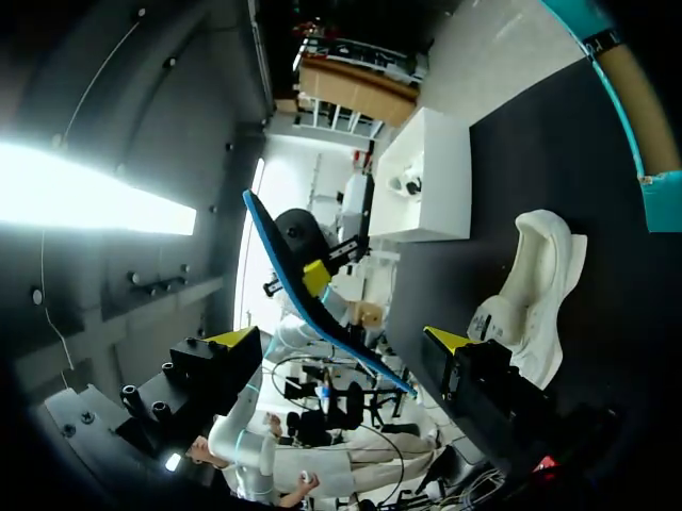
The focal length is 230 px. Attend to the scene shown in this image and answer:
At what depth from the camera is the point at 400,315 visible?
0.757 meters

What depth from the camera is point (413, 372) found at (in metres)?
0.577

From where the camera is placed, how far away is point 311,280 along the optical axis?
0.218m

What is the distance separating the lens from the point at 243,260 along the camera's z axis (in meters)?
4.586

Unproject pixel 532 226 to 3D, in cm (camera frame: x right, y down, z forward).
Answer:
(21.9, -2.9, 19.2)

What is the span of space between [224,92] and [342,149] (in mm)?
2898

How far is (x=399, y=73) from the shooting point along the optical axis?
245.6 centimetres

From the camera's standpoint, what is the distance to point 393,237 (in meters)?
0.710

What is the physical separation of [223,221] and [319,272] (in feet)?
16.433

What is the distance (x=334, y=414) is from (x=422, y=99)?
13.202 ft

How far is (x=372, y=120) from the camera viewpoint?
14.397 feet

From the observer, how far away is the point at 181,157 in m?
2.661

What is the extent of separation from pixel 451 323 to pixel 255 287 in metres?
4.777

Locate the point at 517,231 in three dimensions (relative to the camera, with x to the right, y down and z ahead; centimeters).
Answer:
(31.2, -3.5, 31.4)

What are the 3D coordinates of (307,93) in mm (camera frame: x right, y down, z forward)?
(-583, -2610, 3043)

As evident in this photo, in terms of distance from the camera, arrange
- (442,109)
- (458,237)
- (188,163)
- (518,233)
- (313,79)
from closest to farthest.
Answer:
(518,233) → (458,237) → (442,109) → (313,79) → (188,163)

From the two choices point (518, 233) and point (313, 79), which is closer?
point (518, 233)

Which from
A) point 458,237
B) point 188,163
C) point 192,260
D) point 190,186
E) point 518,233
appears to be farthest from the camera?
point 192,260

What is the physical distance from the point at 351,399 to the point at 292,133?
513.9 centimetres

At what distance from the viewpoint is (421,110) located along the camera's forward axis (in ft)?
1.469

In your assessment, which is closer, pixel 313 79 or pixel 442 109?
pixel 442 109

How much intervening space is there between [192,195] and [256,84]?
7.989 feet
